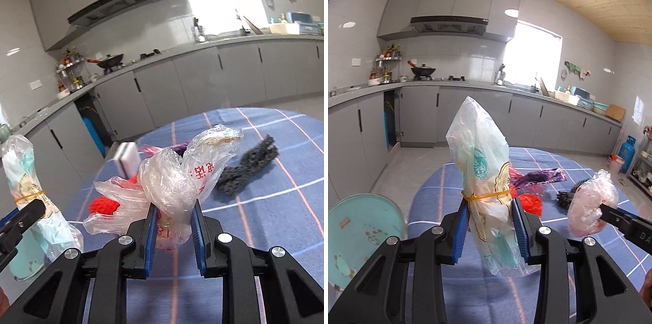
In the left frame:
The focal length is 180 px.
<question>Identify whichever of the spot at pixel x=85, y=234 and the blue checked tablecloth located at x=304, y=202 lies farther from the camera.</question>
<answer>The spot at pixel x=85, y=234</answer>
<question>Which one is closer to the lens, the white sponge block located at x=127, y=161 or the spot at pixel x=34, y=152, in this image?</question>
<answer>The white sponge block located at x=127, y=161</answer>
<question>I need the actual distance from the blue checked tablecloth located at x=304, y=202 to the spot at pixel x=264, y=20, not the on-screen one.</question>
<answer>2.502 metres</answer>
<question>distance from camera to the spot at pixel x=180, y=312?</question>
<answer>0.134 metres</answer>
<question>The spot at pixel x=254, y=269 further away than the spot at pixel x=264, y=20?</question>
<answer>No</answer>
<question>The white sponge block located at x=127, y=161 to the spot at pixel x=50, y=103, how far?</question>
<answer>1.909 metres</answer>
<question>Guess how far the spot at pixel x=261, y=94 is from the lens.</question>
<answer>1.577 metres</answer>
